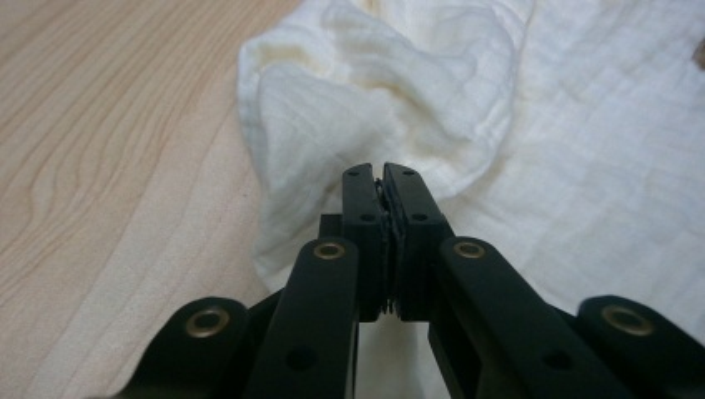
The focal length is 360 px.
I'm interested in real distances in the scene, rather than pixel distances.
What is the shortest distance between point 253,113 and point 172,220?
0.151ft

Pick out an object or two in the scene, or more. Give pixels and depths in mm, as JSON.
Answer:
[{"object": "cloth", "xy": [374, 100], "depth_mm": 120}]

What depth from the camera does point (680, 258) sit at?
12.2 centimetres

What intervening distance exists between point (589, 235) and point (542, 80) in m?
0.06

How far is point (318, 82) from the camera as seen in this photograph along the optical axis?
122mm

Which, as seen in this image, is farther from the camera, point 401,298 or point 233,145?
point 233,145

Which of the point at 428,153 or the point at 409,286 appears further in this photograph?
the point at 428,153

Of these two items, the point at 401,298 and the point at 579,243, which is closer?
the point at 401,298

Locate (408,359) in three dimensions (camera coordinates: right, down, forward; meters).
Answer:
(0.017, 0.050, 0.111)

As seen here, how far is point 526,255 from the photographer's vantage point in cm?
12.1

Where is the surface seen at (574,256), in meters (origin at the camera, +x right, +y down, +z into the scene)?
(0.075, 0.019, 0.121)

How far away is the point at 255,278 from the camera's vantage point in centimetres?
11.5

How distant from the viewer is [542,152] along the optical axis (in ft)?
0.43

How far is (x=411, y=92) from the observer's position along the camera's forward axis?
0.391 feet

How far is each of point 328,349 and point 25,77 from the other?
6.50 inches

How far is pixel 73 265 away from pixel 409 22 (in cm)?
14.8

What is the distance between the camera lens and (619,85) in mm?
141

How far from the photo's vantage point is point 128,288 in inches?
4.57
